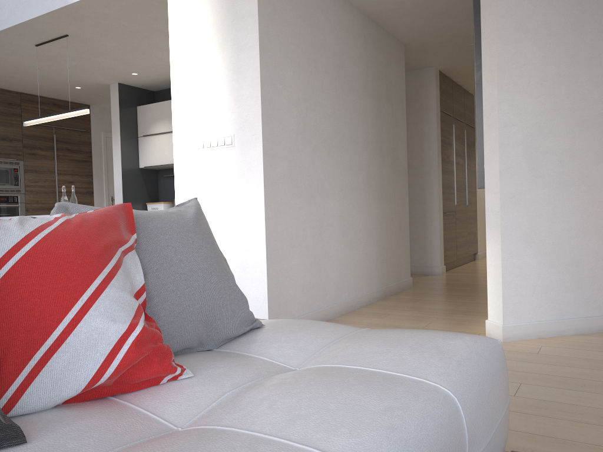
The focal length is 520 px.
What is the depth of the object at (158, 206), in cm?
682.9
